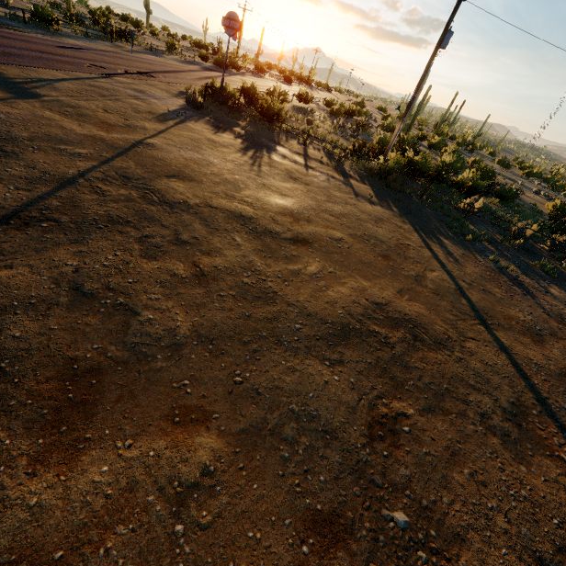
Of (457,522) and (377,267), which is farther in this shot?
(377,267)

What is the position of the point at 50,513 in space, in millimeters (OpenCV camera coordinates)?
(-2083, 2056, 2637)

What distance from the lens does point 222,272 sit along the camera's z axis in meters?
5.98

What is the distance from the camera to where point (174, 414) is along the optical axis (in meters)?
3.63

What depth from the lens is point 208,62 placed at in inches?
1683

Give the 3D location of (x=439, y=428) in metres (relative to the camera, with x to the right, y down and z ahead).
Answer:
(2.44, 2.27, 4.66)

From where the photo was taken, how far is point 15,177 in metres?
6.20

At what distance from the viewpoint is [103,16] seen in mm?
43072

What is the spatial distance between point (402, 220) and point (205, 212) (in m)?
8.56

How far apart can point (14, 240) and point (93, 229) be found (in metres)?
1.21

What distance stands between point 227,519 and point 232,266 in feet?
14.0

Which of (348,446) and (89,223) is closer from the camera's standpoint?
(348,446)

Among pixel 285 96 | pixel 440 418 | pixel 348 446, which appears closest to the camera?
pixel 348 446

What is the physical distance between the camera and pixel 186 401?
380 centimetres

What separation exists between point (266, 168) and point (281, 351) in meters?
8.93

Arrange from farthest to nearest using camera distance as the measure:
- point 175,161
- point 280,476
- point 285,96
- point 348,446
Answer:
point 285,96, point 175,161, point 348,446, point 280,476

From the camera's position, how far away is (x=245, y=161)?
457 inches

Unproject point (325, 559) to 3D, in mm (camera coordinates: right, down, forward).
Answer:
(428, 2772, 3007)

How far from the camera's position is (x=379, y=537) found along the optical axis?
129 inches

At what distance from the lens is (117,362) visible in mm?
3898

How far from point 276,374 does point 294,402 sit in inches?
19.7

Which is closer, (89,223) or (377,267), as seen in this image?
(89,223)

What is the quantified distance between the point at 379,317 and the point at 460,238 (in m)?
9.10
